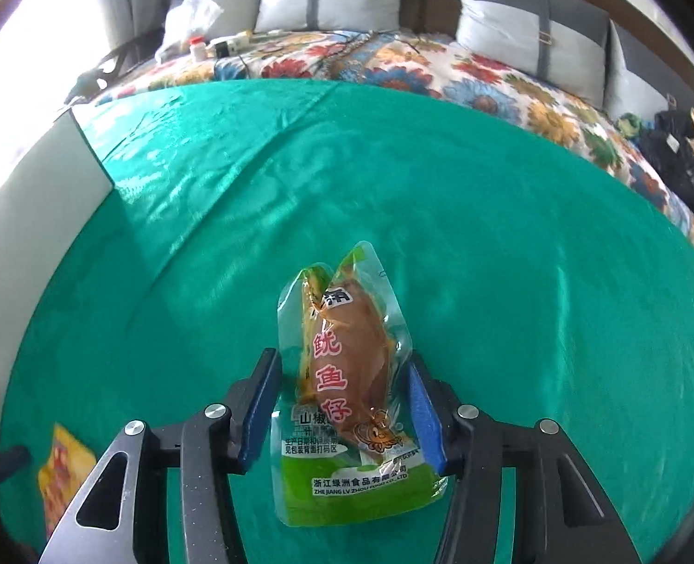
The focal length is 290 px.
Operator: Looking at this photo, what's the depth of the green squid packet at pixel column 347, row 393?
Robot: Roughly 4 in.
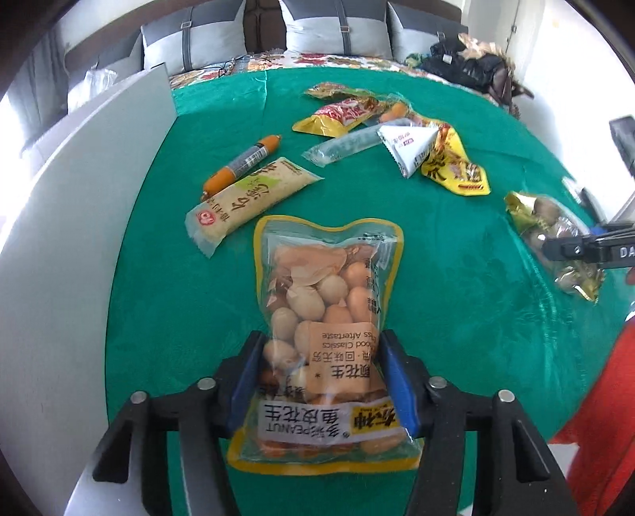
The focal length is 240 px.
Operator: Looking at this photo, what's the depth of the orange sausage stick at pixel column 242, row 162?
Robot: Roughly 7 in.
